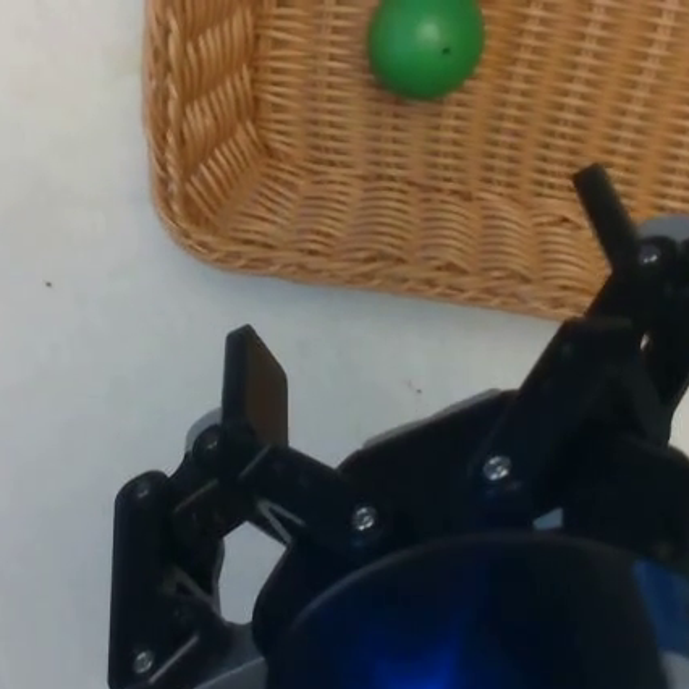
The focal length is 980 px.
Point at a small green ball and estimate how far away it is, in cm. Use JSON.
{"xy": [426, 44], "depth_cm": 35.7}
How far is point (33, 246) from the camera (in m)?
0.481
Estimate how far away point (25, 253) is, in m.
0.483
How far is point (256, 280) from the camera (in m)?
0.469
